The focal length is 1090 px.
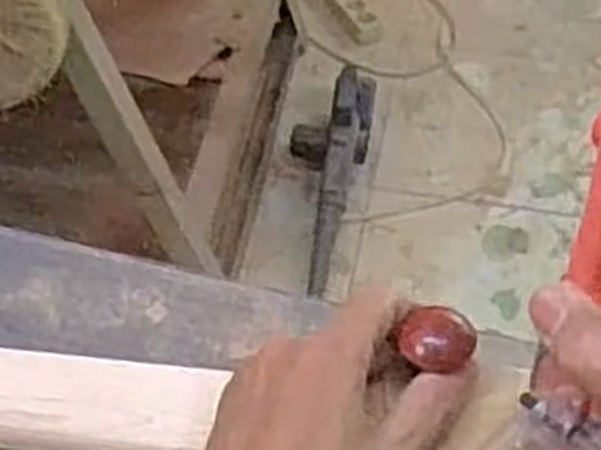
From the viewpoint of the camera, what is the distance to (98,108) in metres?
1.379

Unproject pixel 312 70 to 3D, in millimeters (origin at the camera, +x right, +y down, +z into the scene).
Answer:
(22, -283, 2014)

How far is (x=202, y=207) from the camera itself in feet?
5.393

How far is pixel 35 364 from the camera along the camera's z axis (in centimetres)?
49.8

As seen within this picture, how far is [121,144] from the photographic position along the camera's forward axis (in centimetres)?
141.4

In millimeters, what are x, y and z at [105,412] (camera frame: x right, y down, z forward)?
(-86, 83, 482)

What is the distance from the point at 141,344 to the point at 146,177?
948mm

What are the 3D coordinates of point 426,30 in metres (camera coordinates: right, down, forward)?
(0.243, -0.374, 2.105)

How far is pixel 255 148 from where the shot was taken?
1953 millimetres

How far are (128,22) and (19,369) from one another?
1480 millimetres

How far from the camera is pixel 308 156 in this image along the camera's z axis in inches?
72.75

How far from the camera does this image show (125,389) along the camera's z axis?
0.484 meters

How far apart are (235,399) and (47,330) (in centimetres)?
13.1

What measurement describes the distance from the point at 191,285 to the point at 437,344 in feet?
0.503

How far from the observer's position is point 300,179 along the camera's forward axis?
1.836 metres

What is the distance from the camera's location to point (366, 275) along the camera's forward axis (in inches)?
69.72

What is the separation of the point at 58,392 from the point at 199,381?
65mm
